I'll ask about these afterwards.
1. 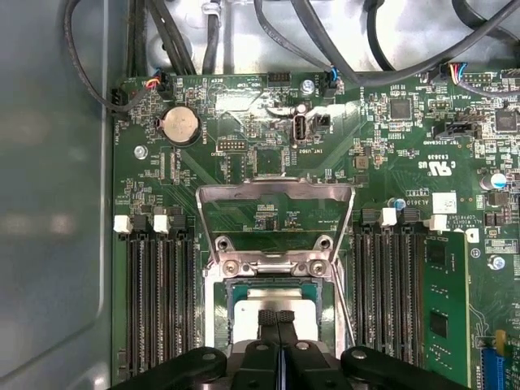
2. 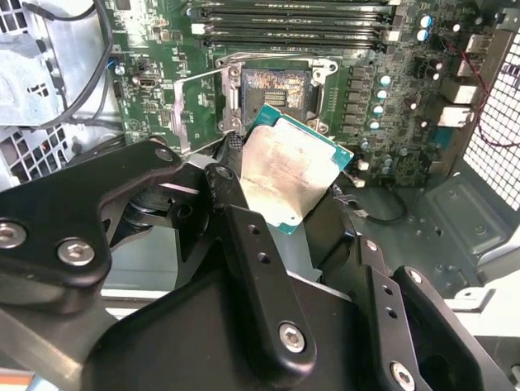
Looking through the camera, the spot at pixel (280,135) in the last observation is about 0.133 m away.
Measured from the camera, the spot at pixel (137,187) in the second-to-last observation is 0.181 m away.
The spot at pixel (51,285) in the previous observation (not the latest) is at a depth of 0.134 m.
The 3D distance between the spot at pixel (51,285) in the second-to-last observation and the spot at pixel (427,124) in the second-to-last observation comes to 0.202 m.
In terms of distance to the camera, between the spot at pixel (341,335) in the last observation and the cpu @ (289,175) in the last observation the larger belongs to the cpu @ (289,175) in the last observation.
